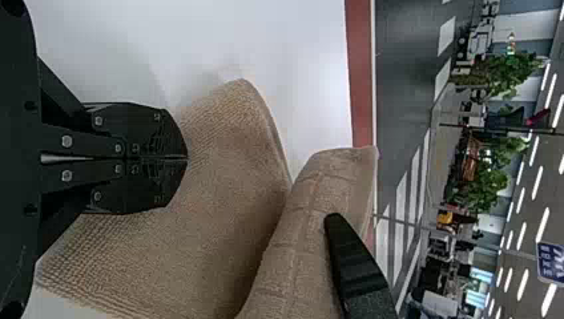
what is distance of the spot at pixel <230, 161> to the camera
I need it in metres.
0.239 m
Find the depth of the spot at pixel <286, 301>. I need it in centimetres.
17.9 cm
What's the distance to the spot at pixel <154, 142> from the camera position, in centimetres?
16.6 cm
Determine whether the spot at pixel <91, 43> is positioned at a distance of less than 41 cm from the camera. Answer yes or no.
Yes
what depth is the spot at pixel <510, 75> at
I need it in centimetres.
687.1 cm
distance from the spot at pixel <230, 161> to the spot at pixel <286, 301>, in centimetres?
11.5 cm
